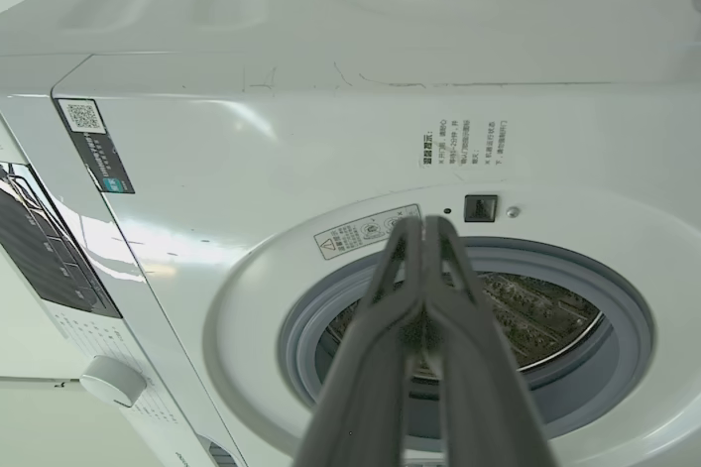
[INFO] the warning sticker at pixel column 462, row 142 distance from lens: 28 cm
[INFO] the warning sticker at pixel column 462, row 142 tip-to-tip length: 5 cm
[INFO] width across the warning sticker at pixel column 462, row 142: 3 cm
